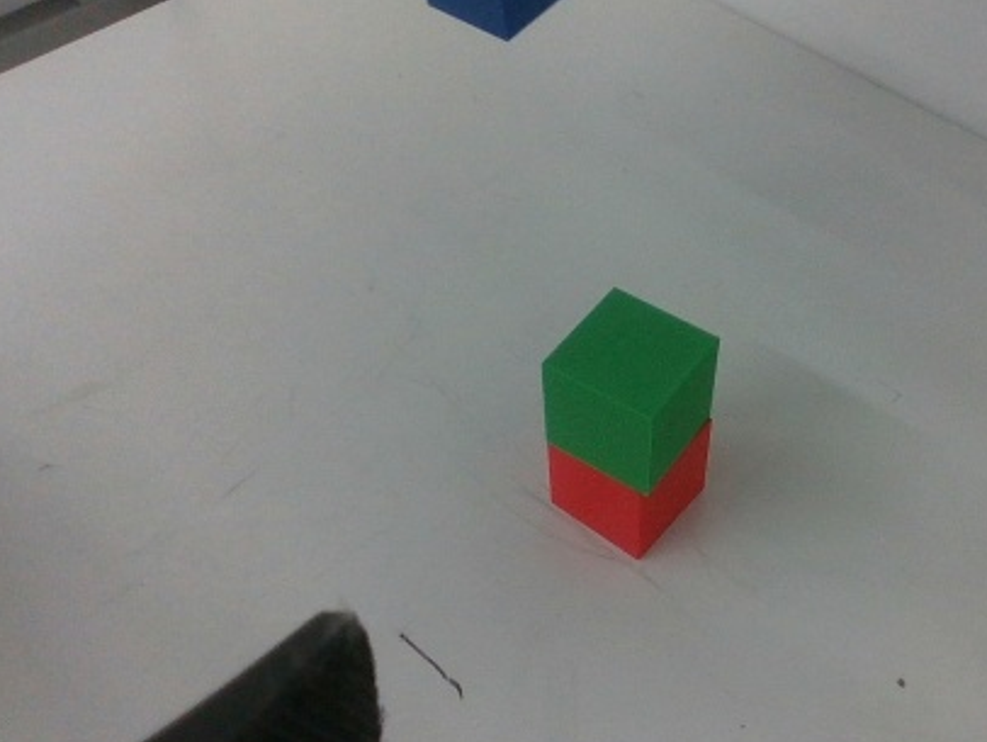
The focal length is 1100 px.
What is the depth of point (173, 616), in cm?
44.8
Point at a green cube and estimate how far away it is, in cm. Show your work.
Position in the image: (633, 366)
Opposite edges: (586, 463), (667, 315)
Apparent size = sqrt((667 - 586)^2 + (463 - 315)^2) = 169 px
True size ≈ 6.9 cm
Depth = focal length * true size / apparent size = 1100 * 6.9 / 169 = 44.9 cm
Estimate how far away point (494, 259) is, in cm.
59.3
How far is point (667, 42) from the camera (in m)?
0.736
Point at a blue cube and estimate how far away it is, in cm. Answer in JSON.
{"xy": [482, 1], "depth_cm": 48.1}
